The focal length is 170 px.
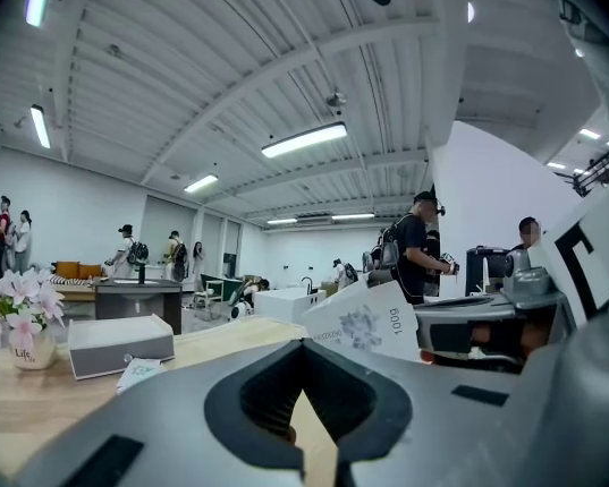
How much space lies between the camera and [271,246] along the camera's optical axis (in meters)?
5.16

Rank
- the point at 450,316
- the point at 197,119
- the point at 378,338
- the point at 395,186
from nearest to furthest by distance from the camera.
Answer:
the point at 450,316, the point at 378,338, the point at 197,119, the point at 395,186

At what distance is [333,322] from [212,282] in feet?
9.95

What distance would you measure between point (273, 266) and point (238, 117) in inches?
157.03

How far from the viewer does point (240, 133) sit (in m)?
2.21

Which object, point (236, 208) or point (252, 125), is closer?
point (252, 125)

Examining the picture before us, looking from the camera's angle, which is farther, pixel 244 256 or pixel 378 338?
pixel 244 256

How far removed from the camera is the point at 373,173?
10.314 ft

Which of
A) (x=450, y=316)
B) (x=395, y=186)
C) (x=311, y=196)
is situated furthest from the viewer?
(x=311, y=196)

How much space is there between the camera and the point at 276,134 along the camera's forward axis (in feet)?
7.45

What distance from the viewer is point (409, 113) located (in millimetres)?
1656

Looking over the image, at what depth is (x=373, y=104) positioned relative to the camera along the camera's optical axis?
165.3 cm

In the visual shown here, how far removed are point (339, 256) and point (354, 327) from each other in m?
4.61

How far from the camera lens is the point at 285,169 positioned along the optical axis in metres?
3.23

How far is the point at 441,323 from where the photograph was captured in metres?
0.09

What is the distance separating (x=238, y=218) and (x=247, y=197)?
2.748ft

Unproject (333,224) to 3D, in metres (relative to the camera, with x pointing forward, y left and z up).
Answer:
(4.718, -0.816, 0.523)

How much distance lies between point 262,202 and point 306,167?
79.79 inches

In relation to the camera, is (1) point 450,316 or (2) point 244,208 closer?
(1) point 450,316

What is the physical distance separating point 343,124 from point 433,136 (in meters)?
1.18

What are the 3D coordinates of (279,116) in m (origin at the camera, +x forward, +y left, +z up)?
(1.924, 0.305, 1.637)

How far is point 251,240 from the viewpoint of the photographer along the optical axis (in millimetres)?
4852

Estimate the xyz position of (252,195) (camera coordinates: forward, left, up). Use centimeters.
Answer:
(426.0, 133.5, 125.8)
